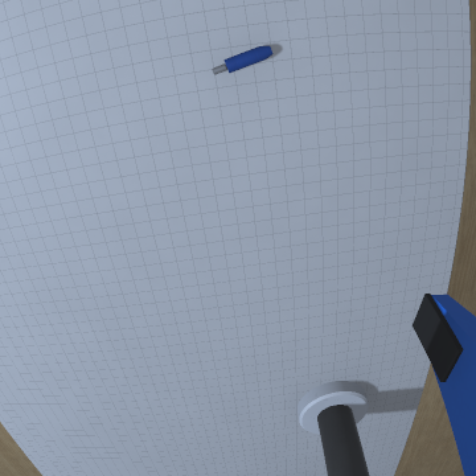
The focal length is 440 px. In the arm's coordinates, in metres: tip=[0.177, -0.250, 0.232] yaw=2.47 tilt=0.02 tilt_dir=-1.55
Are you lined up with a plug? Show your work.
Plug: at (243, 60)
Where the gripper would land: (200, 84)
Gap right in the image ≈ 0.031 m
Gap up in the image ≈ 0.022 m
Image right, in the arm's axes = (cos(yaw), sin(yaw)) = (cos(2.47), sin(2.47)) = (-0.783, 0.622)
Image up, in the arm's axes = (-sin(yaw), cos(yaw)) = (-0.622, -0.783)
Move = gap right × image right + gap up × image up = 0.031 × (-0.783, 0.622) + 0.022 × (-0.622, -0.783) = (-0.038, 0.002) m
New position = tip + move = (0.177, -0.250) + (-0.038, 0.002) = (0.139, -0.248) m
Distance to move = √((-0.038)² + 0.002²) = 0.038 m
Lined up (within 0.02 m)? 0.038 ≥ 0.02, so no
